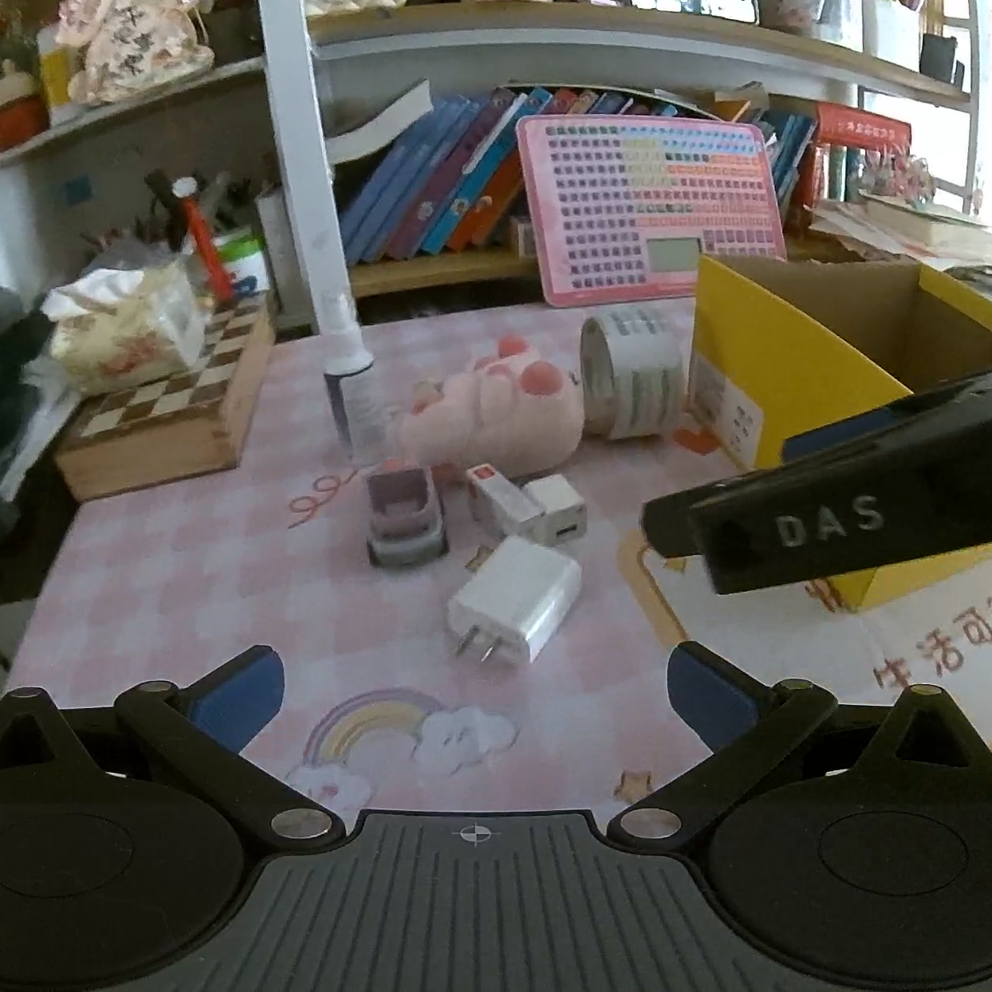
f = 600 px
Compared to 61 millimeters, is the white charger at (513, 604) wider?
[A] No [B] Yes
[A]
From the camera, how far is the pink plush toy?
[A] 328 millimeters [B] 187 millimeters
[A]
checking depth order, the wooden chessboard box or the white charger at (513, 604) nearer the camera?
[A] the wooden chessboard box [B] the white charger
[B]
